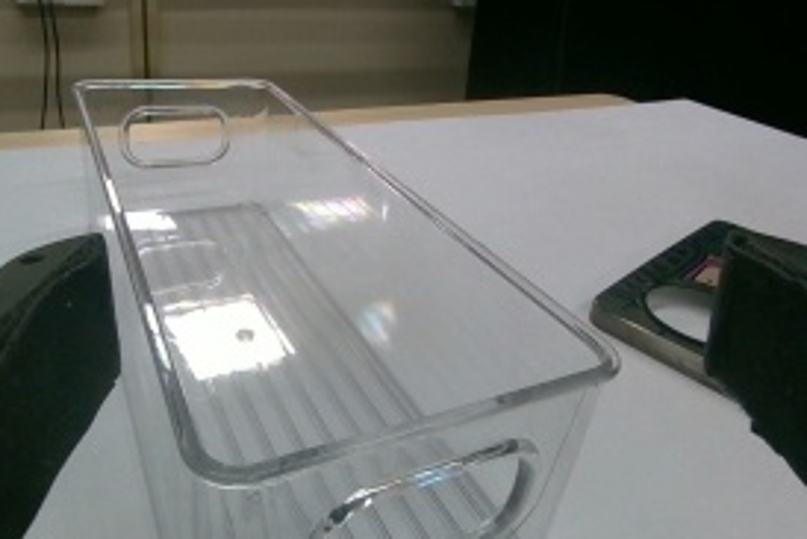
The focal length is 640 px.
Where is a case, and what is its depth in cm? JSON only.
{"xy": [363, 378], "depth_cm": 24.5}
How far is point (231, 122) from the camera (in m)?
0.338
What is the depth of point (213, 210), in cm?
35.7
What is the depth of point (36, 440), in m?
0.072
